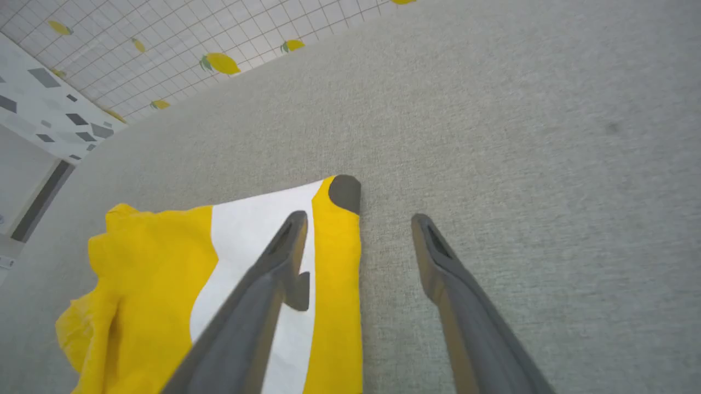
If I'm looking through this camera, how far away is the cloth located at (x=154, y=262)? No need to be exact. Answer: approximately 19 centimetres
